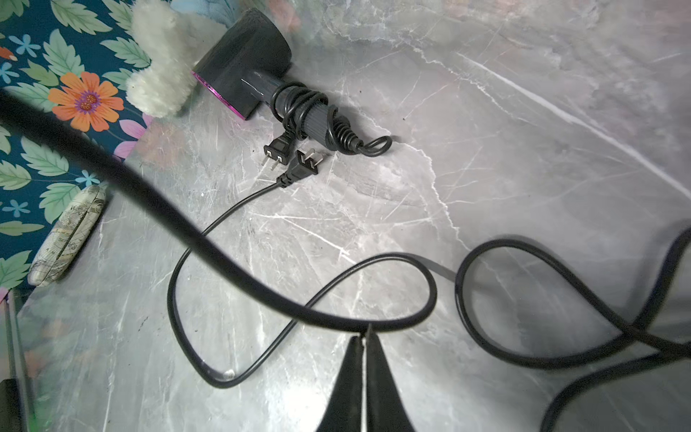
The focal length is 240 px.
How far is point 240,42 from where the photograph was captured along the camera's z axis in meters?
0.291

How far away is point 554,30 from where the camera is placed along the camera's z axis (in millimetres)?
203

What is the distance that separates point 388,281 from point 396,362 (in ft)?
0.163

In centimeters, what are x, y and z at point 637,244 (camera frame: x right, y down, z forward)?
(15.6, 1.8, 13.4)

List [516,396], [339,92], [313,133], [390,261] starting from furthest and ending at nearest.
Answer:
[339,92]
[313,133]
[390,261]
[516,396]

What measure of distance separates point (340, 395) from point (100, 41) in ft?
2.330

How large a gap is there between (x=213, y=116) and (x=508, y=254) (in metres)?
0.444

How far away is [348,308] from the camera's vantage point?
187 mm

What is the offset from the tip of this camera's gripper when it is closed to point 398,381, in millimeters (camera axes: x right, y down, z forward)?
(27, 52, 61)

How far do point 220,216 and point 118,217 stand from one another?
25.5 centimetres

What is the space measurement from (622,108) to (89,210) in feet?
2.219

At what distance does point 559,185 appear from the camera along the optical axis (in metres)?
0.160

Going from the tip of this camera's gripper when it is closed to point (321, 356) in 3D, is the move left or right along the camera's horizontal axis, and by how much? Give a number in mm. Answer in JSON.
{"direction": "left", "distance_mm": 27}

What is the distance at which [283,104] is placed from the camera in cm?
24.9

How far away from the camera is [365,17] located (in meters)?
0.325

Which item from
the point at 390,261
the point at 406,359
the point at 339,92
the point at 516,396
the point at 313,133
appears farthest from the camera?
the point at 339,92

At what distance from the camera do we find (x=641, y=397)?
11.4 centimetres

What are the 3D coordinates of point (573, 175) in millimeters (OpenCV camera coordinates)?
(143, -21, 159)

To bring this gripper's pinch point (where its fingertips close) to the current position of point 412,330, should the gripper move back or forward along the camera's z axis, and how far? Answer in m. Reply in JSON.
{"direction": "forward", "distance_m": 0.069}

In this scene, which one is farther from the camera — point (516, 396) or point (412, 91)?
point (412, 91)

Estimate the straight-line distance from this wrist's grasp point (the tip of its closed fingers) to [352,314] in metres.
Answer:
0.092

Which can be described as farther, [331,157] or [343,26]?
[343,26]

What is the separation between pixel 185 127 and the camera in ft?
1.389

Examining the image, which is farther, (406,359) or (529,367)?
(406,359)

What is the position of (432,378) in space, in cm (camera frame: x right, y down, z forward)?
(4.7, 9.7, 14.9)

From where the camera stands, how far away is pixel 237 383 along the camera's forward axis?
200 millimetres
